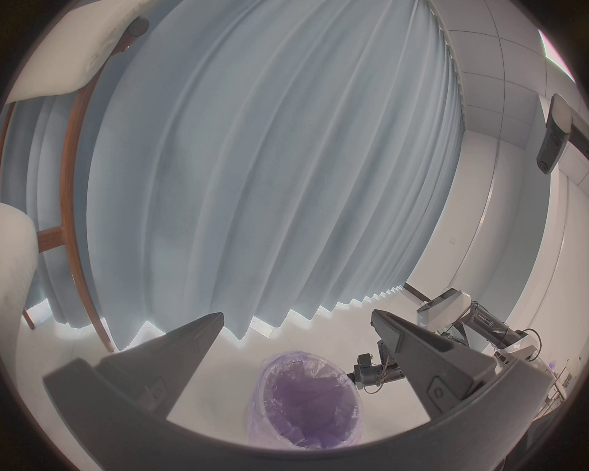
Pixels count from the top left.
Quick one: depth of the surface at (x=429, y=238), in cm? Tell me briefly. In camera coordinates, the surface at (x=429, y=238) has a depth of 169.1 cm.
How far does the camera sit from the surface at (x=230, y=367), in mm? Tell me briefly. The surface at (x=230, y=367) has a depth from the camera of 402 mm.
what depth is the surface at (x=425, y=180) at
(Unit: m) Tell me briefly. From where the picture was taken, the surface at (x=425, y=180) is about 0.869 m away.
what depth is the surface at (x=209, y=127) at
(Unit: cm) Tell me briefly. From the viewpoint of this photo, the surface at (x=209, y=127) is 24.0 cm away.
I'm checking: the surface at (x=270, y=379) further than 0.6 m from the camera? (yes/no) No.
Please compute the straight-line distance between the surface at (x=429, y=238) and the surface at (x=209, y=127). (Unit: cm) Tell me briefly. The real-world distance between the surface at (x=429, y=238) and the surface at (x=209, y=127) is approximately 241.0 cm.
